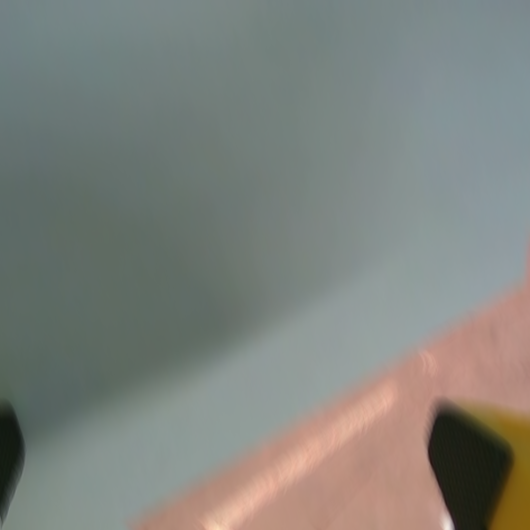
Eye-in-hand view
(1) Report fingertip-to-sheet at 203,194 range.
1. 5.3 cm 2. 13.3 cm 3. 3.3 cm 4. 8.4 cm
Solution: 1
